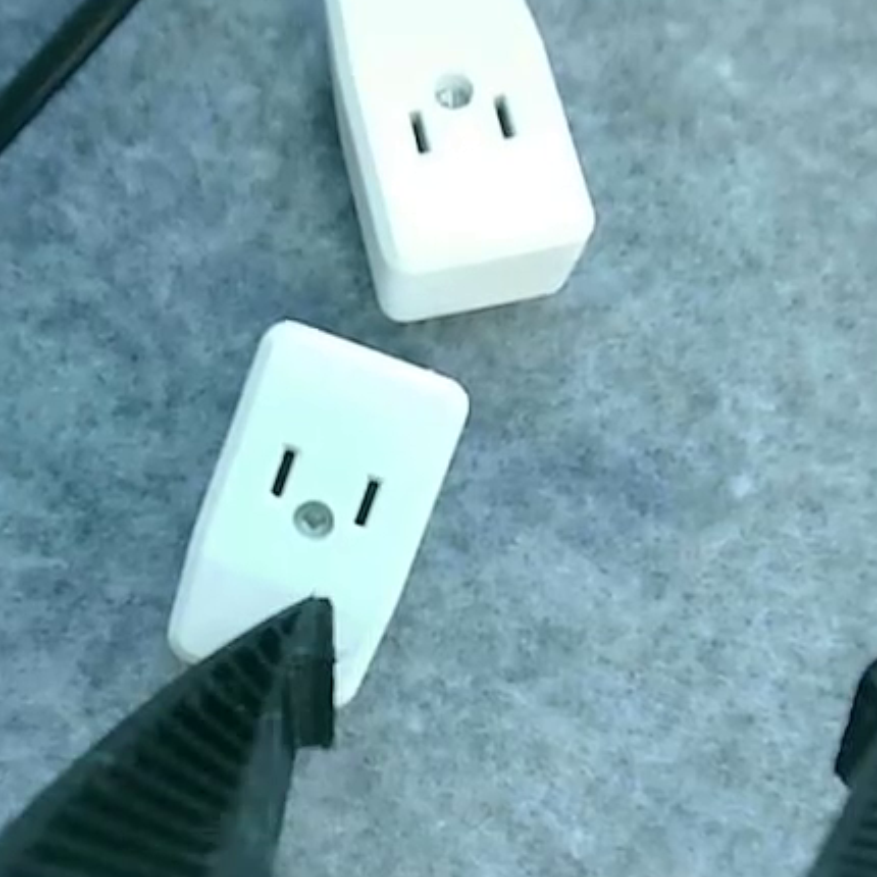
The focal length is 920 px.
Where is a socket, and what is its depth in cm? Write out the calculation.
Position in the image: (321, 478)
Opposite edges: (211, 480), (415, 553)
Apparent size = sqrt((415 - 211)^2 + (553 - 480)^2) = 217 px
Actual size: about 3.1 cm
Depth = focal length * actual size / apparent size = 920 * 3.1 / 217 = 13.1 cm
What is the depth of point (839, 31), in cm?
16.6
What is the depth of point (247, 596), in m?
0.130
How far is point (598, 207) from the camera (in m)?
0.160
